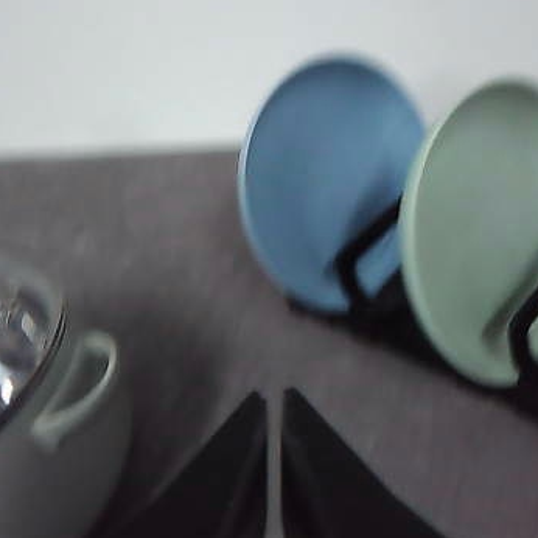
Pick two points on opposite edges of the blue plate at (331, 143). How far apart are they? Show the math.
Physical size ≈ 18.6 cm
Edge pixels: (271, 276), (370, 65)
Size in the image = sqrt((370 - 271)^2 + (276 - 65)^2) = 233 px
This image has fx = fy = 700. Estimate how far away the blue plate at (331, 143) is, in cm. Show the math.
Depth = focal length * physical size / size in the image = 700 * 18.6 / 233 = 55.9 cm
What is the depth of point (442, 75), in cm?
73.7
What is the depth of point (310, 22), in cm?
74.9
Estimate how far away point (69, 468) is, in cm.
42.5
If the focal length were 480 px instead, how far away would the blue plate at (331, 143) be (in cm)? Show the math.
Depth = focal length * physical size / size in the image = 480 * 18.6 / 233 = 38.3 cm
